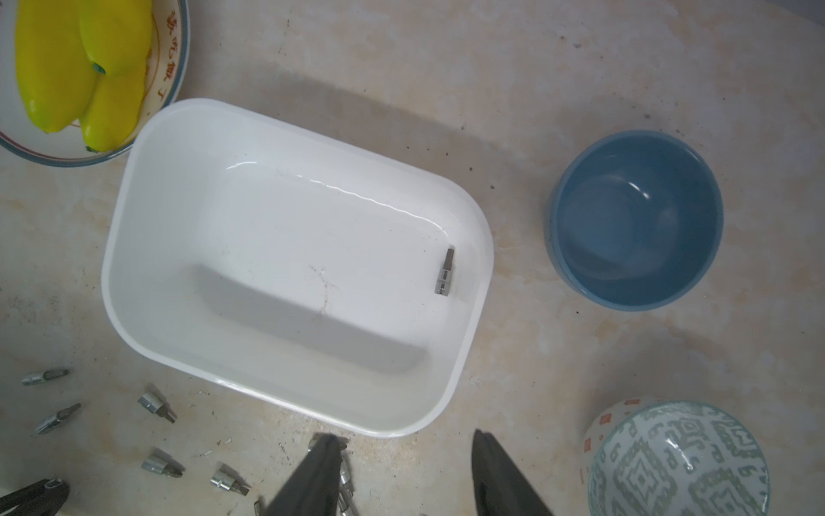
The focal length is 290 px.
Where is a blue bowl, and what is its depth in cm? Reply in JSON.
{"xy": [697, 250], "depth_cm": 20.6}
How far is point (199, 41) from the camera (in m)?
0.248
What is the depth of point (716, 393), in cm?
24.5
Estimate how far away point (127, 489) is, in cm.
26.8
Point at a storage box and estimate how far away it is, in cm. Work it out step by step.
Pixel: (129, 215)
Opposite edges: (115, 207), (475, 330)
Size in the image = √((475 - 115)² + (330 - 207)²) = 380 px
True size ≈ 24.2 cm
Distance = focal length × true size / size in the image = 290 × 24.2 / 380 = 18.5 cm
